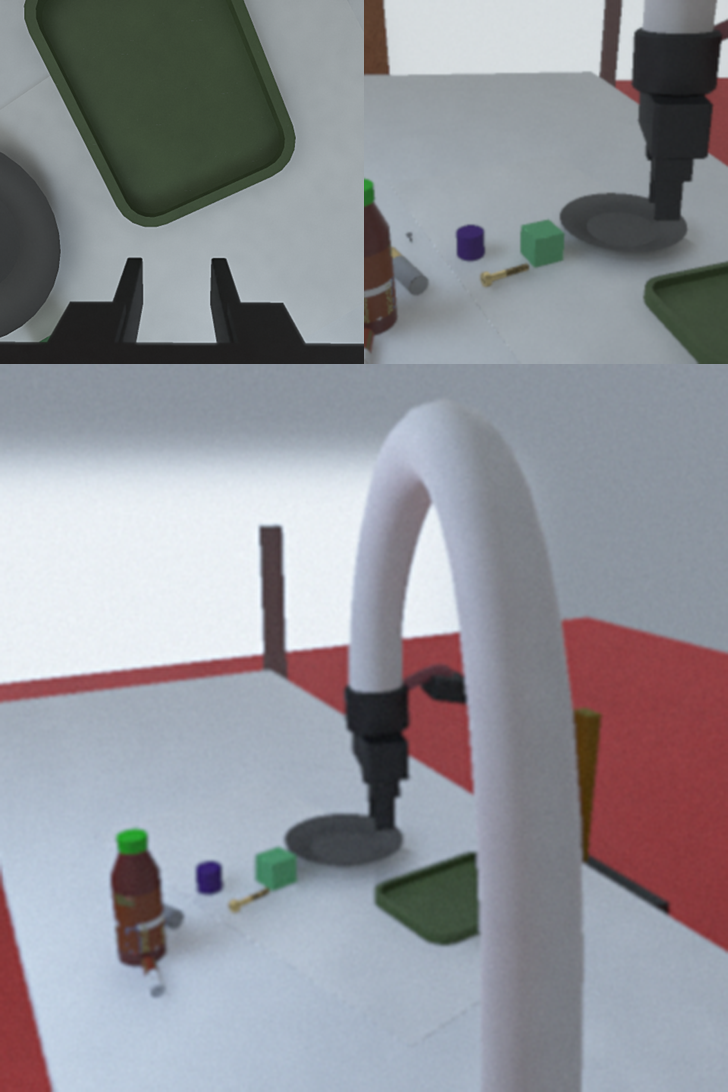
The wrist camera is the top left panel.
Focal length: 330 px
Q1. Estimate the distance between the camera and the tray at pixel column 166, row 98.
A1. 0.230 metres.

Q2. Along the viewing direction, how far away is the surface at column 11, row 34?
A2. 0.223 metres.

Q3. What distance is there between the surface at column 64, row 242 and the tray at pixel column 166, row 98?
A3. 0.129 metres.

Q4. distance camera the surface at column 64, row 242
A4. 0.247 metres.

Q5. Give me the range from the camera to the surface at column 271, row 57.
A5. 0.231 metres.

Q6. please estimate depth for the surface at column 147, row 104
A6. 0.230 metres.

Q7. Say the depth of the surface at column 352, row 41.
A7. 0.231 metres.

